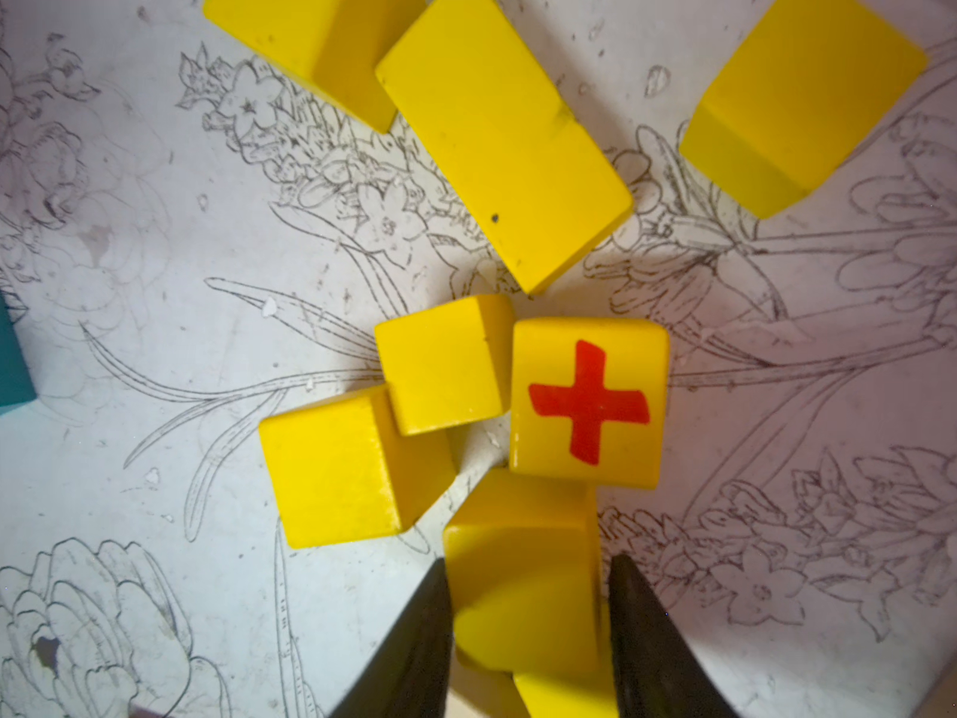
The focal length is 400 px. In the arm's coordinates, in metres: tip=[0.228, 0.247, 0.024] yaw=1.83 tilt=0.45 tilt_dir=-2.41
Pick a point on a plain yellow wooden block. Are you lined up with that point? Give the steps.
Plain yellow wooden block: pixel (519, 533)
Going straight down, the gripper lands at: (531, 582)
Error right in the image ≈ 0.000 m
Error up in the image ≈ 0.018 m
Image right, in the arm's axes = (cos(yaw), sin(yaw)) = (cos(1.83), sin(1.83)) = (-0.256, 0.967)
Image up, in the arm's axes = (-sin(yaw), cos(yaw)) = (-0.967, -0.256)
Move = error right × image right + error up × image up = 0.000 × (-0.256, 0.967) + 0.018 × (-0.967, -0.256) = (-0.017, -0.005) m
Goal = tip + move = (0.228, 0.247) + (-0.017, -0.005) = (0.211, 0.242) m
Length of the move = √((-0.017)² + (-0.005)²) = 0.018 m
Lined up (within 0.02 m)? 0.018 < 0.02, so yes
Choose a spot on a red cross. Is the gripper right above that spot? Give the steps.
Red cross: pixel (588, 400)
Going straight down, the gripper lands at: (531, 582)
Error right in the image ≈ 0.013 m
Error up in the image ≈ 0.043 m
Image right, in the arm's axes = (cos(yaw), sin(yaw)) = (cos(1.83), sin(1.83)) = (-0.256, 0.967)
Image up, in the arm's axes = (-sin(yaw), cos(yaw)) = (-0.967, -0.256)
Move = error right × image right + error up × image up = 0.013 × (-0.256, 0.967) + 0.043 × (-0.967, -0.256) = (-0.045, 0.002) m
Goal = tip + move = (0.228, 0.247) + (-0.045, 0.002) = (0.183, 0.249) m
Length of the move = √((-0.045)² + 0.002²) = 0.045 m
Lined up (within 0.02 m)? 0.045 ≥ 0.02, so no
